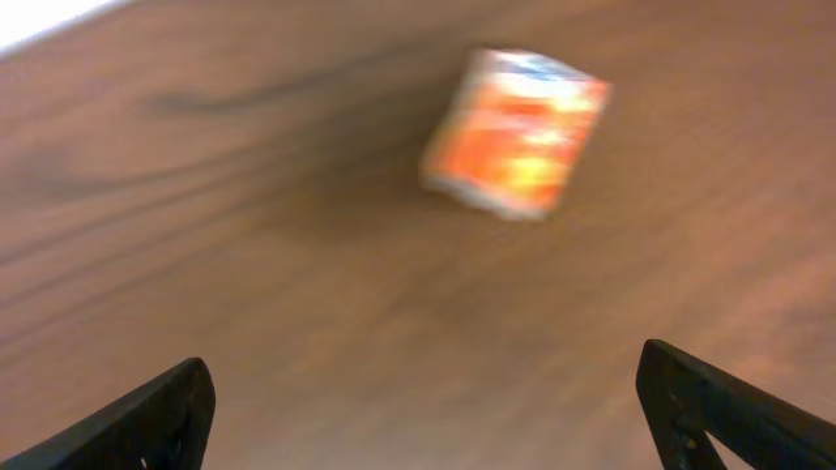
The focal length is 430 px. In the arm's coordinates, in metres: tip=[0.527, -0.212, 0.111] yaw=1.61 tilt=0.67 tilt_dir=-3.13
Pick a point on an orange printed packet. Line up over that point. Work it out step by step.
Orange printed packet: at (503, 152)
Going straight down, the gripper lands at: (411, 365)
Gap right in the picture ≈ 0.043 m
Gap up in the picture ≈ 0.095 m
Picture right, in the arm's axes = (cos(yaw), sin(yaw)) = (cos(1.61), sin(1.61)) = (-0.039, 0.999)
Picture up, in the arm's axes = (-sin(yaw), cos(yaw)) = (-0.999, -0.039)
Move = gap right × picture right + gap up × picture up = 0.043 × (-0.039, 0.999) + 0.095 × (-0.999, -0.039) = (-0.097, 0.039) m
Target = tip + move = (0.527, -0.212) + (-0.097, 0.039) = (0.430, -0.173) m
Length of the move = √((-0.097)² + 0.039²) = 0.105 m
Lined up before the move (within 0.02 m)? 0.105 ≥ 0.02, so no
